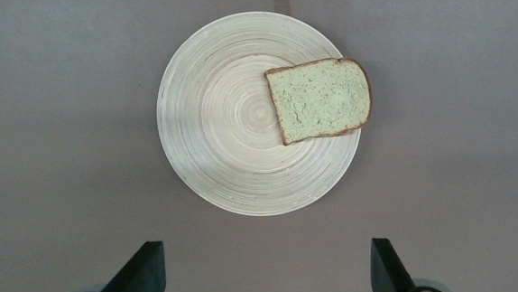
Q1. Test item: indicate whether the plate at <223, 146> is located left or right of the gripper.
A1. Left.

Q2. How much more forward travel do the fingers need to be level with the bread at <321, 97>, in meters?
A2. About 0.339 meters.

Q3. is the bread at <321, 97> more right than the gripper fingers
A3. Yes.

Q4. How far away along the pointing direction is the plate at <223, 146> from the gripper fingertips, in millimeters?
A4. About 383 millimeters.

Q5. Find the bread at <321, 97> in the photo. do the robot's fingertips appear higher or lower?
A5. Lower.

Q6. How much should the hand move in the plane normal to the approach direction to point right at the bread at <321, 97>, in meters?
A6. Right by 0.052 meters and up by 0.057 meters.

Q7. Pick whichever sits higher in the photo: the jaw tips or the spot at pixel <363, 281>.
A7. The jaw tips.

